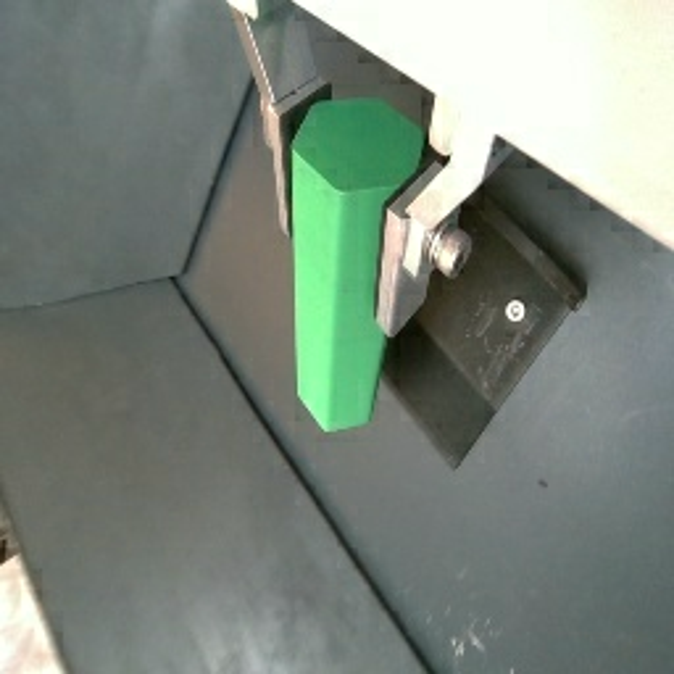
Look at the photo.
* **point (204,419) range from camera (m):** 0.373
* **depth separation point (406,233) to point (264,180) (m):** 0.243
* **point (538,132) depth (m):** 0.064
